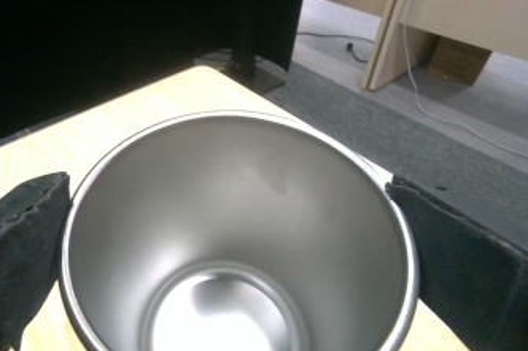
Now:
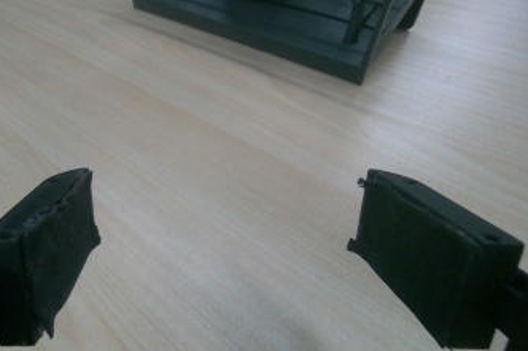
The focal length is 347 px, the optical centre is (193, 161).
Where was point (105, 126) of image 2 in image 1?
out of view
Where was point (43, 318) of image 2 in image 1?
on the gripper
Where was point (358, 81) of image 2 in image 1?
out of view
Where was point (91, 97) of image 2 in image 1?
out of view
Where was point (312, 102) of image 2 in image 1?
out of view
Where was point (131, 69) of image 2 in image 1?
out of view
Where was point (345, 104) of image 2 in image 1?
out of view
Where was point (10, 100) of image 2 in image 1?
out of view
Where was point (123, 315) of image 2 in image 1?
out of view
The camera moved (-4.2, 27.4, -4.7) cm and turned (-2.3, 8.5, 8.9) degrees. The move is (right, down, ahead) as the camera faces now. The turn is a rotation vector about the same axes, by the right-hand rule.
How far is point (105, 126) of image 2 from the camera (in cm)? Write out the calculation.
Match in image 1: out of view, so can't triangulate
Depth by eye ~ 21.9 cm
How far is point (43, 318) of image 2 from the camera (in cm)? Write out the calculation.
Match in image 1: it moves with the camera, so can't triangulate
Depth by eye ~ 6.7 cm
